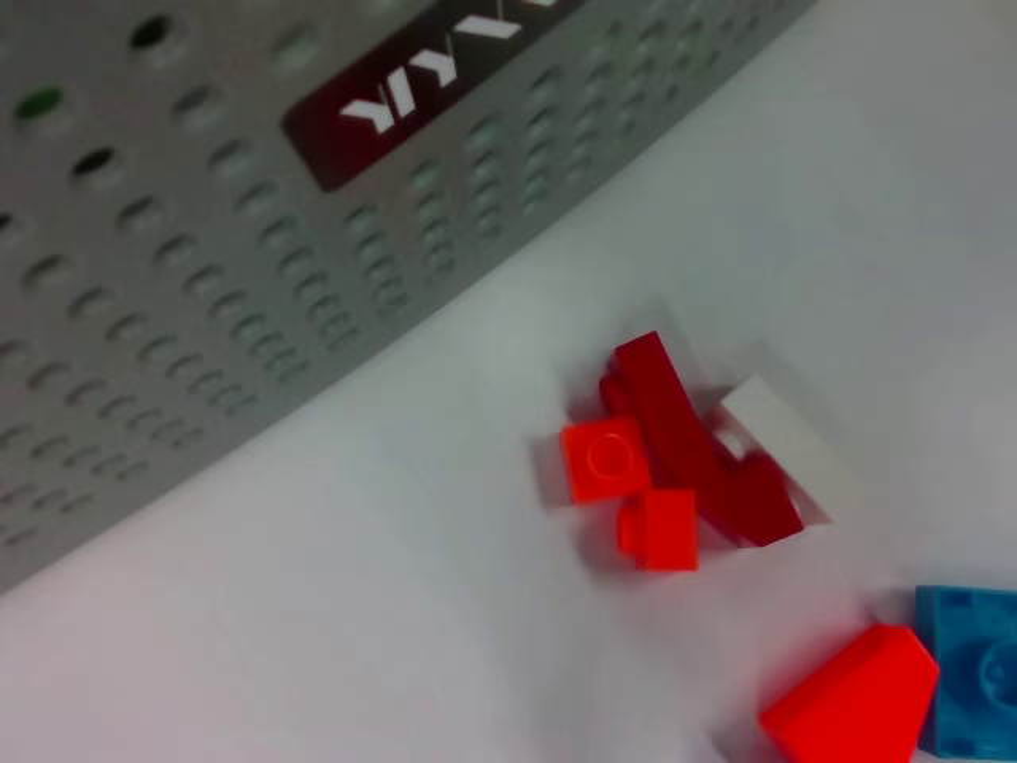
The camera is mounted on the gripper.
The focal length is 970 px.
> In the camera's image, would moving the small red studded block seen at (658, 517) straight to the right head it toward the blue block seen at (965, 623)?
yes
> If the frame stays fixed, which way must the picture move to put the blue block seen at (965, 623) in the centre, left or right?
left
